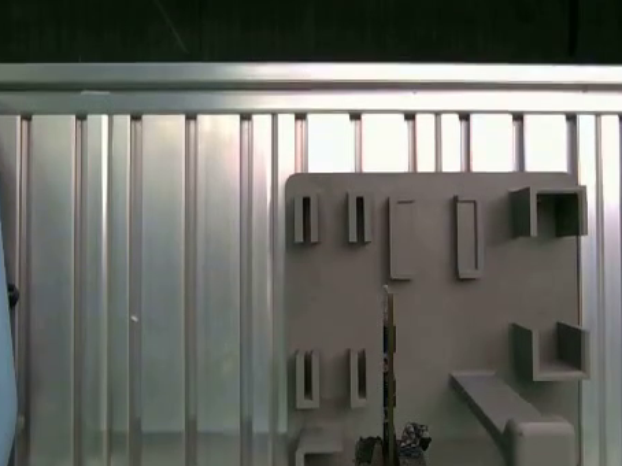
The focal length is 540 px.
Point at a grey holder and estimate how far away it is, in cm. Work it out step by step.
Pixel: (474, 248)
Endpoints: (285, 333), (578, 327)
Size in pixels = √((578 - 285)² + (333 - 327)²) = 293 px
Physical size ≈ 20.0 cm
Distance from the camera = focal length × physical size / size in pixels = 540 × 20.0 / 293 = 36.9 cm
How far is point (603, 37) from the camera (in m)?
1.226
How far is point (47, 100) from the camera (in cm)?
38.8
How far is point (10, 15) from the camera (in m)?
1.198
